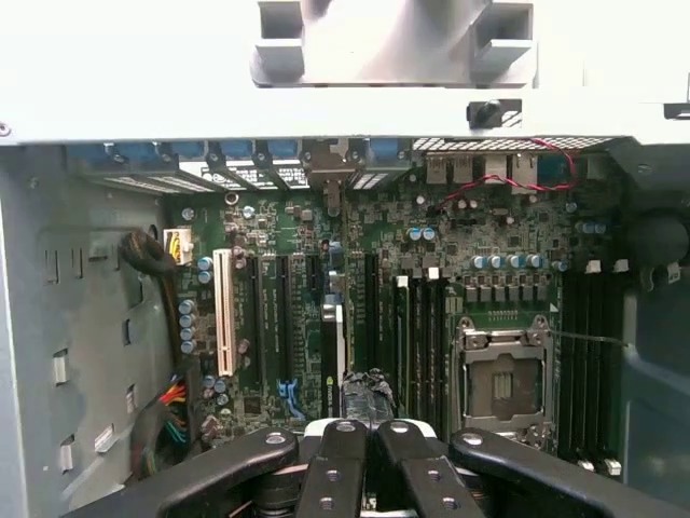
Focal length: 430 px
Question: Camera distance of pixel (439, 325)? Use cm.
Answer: roughly 30.3 cm

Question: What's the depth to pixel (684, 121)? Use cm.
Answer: roughly 16.6 cm

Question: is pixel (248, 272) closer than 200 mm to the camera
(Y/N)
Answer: N

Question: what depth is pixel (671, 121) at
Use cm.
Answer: roughly 16.6 cm

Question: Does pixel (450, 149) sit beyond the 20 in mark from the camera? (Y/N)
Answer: N

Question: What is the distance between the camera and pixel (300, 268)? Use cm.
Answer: roughly 29.9 cm

